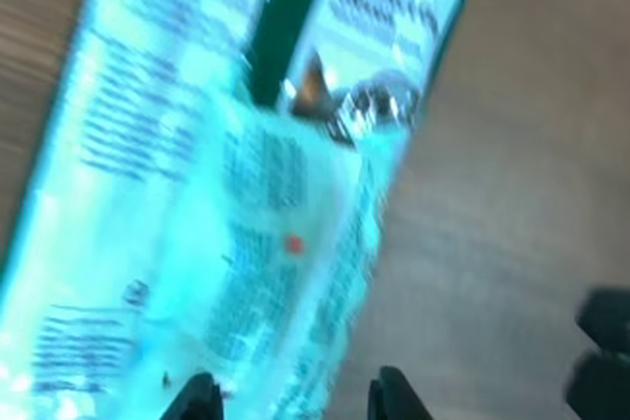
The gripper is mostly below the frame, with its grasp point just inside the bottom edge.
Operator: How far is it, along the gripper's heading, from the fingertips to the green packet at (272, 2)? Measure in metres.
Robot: 0.143 metres.
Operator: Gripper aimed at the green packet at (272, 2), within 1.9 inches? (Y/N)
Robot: Y
